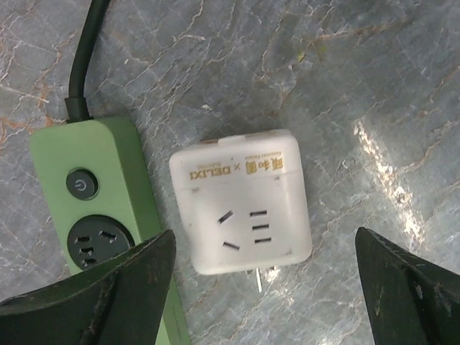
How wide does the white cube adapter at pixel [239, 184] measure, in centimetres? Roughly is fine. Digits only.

5

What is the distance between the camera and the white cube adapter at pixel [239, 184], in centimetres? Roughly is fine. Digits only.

14

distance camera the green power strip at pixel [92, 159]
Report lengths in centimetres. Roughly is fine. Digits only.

17

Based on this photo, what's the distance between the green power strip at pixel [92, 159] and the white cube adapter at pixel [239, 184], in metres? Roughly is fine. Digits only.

0.08

